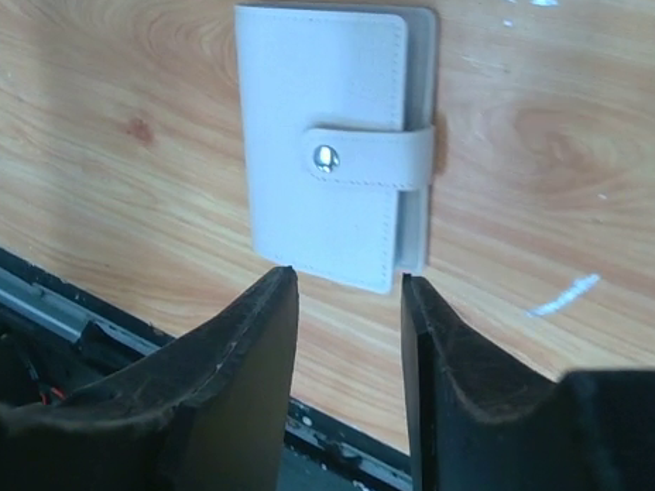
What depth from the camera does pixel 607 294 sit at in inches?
8.41

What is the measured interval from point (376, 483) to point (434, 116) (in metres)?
0.197

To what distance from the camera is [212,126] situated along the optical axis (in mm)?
276

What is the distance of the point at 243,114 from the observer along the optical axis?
0.801 feet

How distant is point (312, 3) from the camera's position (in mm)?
227

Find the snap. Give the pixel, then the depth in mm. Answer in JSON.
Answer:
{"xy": [325, 160], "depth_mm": 224}

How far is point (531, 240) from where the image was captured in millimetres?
221

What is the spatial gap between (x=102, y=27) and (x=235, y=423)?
0.835 ft

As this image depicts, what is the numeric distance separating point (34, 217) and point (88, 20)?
0.449 ft

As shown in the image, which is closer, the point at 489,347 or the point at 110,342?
the point at 489,347

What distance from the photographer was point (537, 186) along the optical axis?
212 millimetres

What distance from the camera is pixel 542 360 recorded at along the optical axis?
0.238 metres

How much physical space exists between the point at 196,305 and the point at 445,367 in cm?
26.0

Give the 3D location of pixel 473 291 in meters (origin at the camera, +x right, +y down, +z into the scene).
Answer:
(0.059, 0.018, 0.241)

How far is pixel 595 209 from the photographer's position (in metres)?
0.204

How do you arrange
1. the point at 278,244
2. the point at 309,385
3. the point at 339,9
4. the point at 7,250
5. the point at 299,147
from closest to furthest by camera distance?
the point at 339,9 → the point at 299,147 → the point at 278,244 → the point at 309,385 → the point at 7,250

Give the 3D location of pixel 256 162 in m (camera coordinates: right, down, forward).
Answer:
(-0.028, -0.034, 0.248)

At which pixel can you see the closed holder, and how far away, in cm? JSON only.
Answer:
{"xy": [322, 58], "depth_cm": 21.2}

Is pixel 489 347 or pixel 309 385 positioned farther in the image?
pixel 309 385
